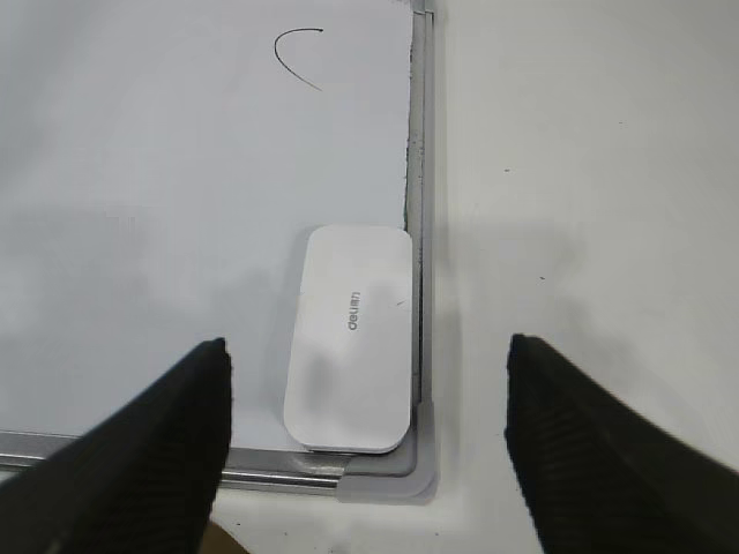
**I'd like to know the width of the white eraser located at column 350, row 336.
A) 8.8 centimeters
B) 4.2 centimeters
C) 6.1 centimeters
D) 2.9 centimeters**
C

